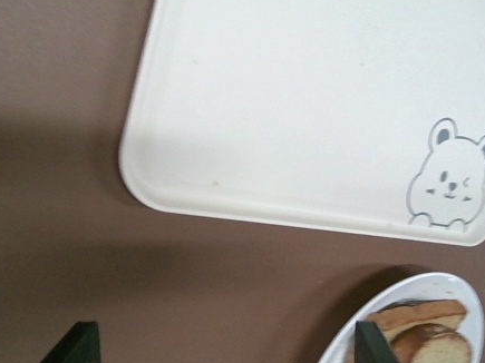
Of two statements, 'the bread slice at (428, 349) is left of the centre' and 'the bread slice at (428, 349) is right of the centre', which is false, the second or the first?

The first

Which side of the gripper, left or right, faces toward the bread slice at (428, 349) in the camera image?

Right

